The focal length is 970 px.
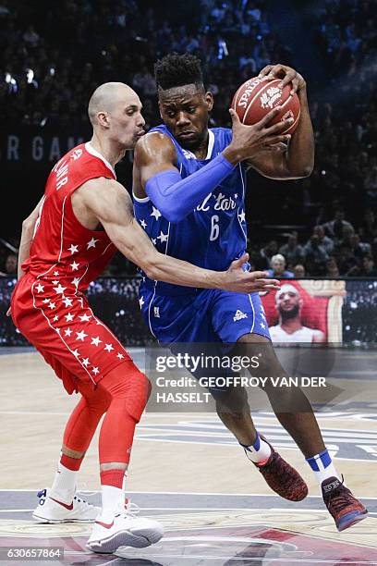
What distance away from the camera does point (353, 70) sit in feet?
54.2

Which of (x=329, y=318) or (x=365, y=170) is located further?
(x=365, y=170)

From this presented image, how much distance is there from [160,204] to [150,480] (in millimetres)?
1900

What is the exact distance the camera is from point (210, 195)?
4176 mm

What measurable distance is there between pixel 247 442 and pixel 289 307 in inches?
294

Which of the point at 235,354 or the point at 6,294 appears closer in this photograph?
the point at 235,354

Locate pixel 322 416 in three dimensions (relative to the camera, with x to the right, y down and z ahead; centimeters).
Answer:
(105, 104, 755)

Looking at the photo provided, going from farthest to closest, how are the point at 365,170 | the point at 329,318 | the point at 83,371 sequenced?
the point at 365,170 → the point at 329,318 → the point at 83,371

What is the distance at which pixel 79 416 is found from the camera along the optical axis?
4285 mm

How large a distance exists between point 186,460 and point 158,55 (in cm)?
1250

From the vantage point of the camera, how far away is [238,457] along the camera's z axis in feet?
19.1

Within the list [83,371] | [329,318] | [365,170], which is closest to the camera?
[83,371]

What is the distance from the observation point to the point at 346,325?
39.1 feet

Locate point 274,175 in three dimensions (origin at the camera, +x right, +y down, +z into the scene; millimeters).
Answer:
(389, -484, 4355)

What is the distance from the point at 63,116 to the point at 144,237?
11.9m

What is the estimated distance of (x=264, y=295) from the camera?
1131cm

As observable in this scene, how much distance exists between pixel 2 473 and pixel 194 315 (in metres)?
1.71

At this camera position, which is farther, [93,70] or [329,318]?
[93,70]

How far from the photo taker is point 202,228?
420 centimetres

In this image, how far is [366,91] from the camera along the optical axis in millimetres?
16328

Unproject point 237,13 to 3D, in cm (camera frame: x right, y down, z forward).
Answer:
(87, -483, 1738)

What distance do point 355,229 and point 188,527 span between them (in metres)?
11.4

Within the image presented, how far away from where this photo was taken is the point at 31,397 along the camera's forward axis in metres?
8.80
